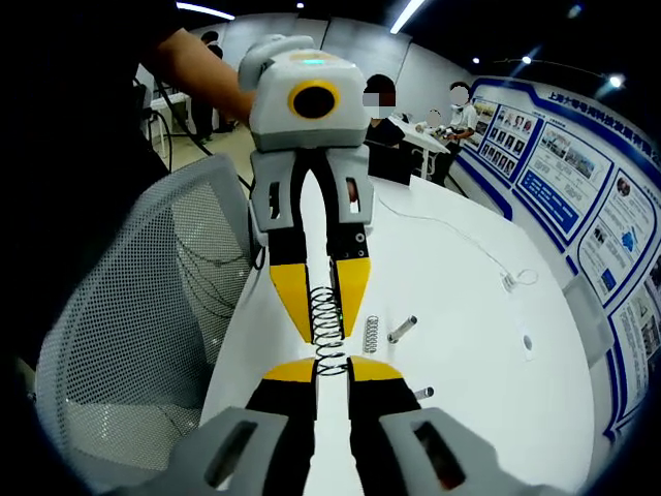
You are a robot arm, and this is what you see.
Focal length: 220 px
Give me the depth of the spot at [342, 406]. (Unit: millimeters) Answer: 205mm.
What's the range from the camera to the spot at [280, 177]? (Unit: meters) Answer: 0.134m.
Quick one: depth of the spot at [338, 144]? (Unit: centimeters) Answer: 13.3cm.
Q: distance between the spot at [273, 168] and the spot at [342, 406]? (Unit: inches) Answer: 9.7in.
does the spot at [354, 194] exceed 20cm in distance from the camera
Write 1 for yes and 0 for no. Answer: 0
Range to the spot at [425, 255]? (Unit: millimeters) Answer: 436mm.
